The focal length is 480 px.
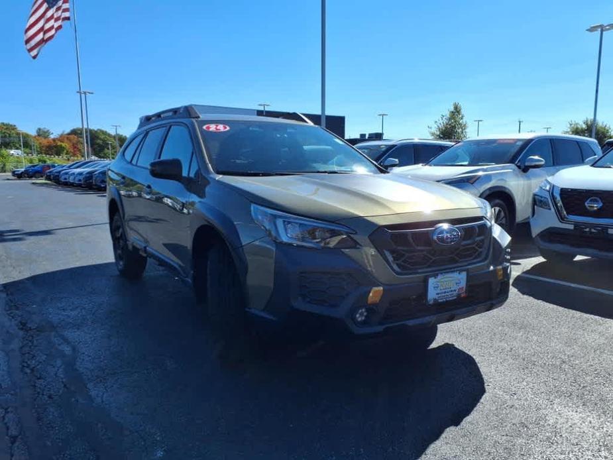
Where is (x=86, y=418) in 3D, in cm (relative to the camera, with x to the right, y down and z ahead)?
(-123, 106, 271)

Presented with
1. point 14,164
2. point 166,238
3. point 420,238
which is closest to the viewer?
point 420,238

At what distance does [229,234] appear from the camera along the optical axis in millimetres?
3045

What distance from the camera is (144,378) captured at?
10.5 ft

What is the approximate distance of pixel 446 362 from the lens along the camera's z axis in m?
3.37

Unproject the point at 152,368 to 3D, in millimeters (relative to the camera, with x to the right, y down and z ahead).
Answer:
(-1059, 957, 3326)

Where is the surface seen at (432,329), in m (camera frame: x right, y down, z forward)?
(1.01, 0.80, 3.88)

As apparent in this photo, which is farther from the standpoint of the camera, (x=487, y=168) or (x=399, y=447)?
(x=487, y=168)

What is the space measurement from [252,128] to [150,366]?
210cm

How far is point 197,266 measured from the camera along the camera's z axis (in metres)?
3.63

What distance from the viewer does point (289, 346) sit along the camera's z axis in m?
3.59

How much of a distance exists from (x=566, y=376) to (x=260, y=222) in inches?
87.5

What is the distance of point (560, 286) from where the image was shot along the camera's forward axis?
522cm

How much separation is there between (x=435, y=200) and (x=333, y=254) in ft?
2.91

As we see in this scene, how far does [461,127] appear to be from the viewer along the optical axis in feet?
146

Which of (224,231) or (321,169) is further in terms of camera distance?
(321,169)

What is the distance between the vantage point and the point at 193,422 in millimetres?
2646

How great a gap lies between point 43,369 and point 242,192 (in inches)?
73.7

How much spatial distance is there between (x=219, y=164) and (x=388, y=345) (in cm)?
187

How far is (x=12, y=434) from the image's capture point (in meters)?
2.55

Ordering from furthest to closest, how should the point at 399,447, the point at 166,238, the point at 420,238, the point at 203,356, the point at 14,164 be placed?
the point at 14,164, the point at 166,238, the point at 203,356, the point at 420,238, the point at 399,447

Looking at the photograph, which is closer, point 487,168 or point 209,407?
point 209,407

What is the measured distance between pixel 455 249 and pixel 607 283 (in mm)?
3391
